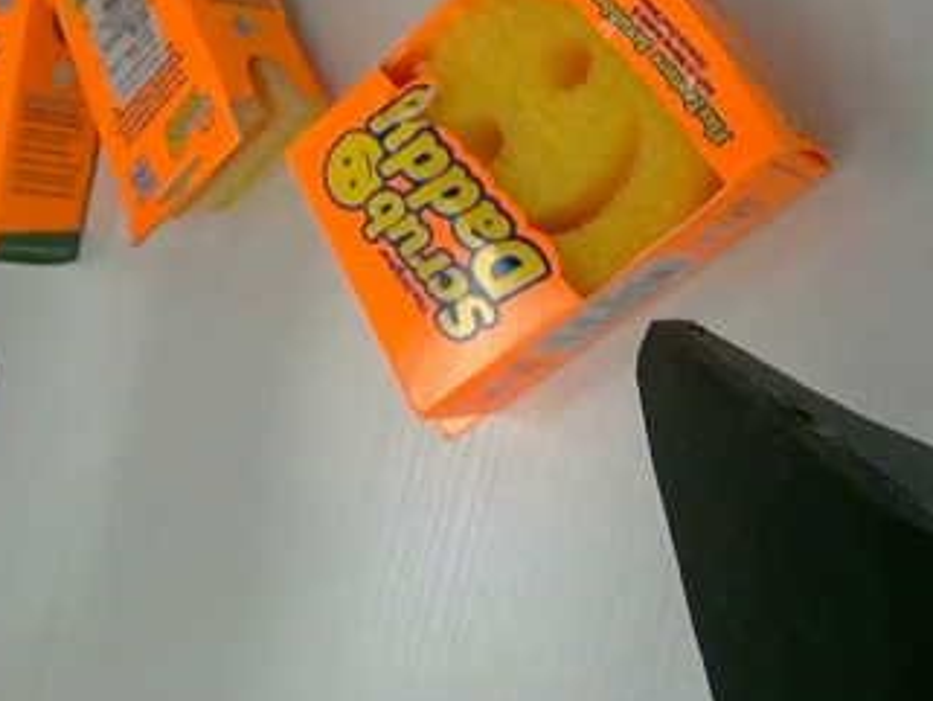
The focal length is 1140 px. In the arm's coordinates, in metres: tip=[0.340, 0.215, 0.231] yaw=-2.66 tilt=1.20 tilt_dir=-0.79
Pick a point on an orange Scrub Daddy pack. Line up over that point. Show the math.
Orange Scrub Daddy pack: pixel (574, 135)
Where the gripper would land: (776, 400)
Gap right in the picture ≈ -0.039 m
Gap up in the picture ≈ 0.074 m
Picture right, in the arm's axes = (cos(yaw), sin(yaw)) = (cos(-2.66), sin(-2.66)) = (-0.886, -0.463)
Picture up, in the arm's axes = (-sin(yaw), cos(yaw)) = (0.463, -0.886)
Move = gap right × picture right + gap up × picture up = -0.039 × (-0.886, -0.463) + 0.074 × (0.463, -0.886) = (0.069, -0.048) m
New position = tip + move = (0.340, 0.215) + (0.069, -0.048) = (0.409, 0.167) m
Distance to move = √(0.069² + (-0.048)²) = 0.084 m
Lined up before the move (within 0.02 m)? 0.084 ≥ 0.02, so no
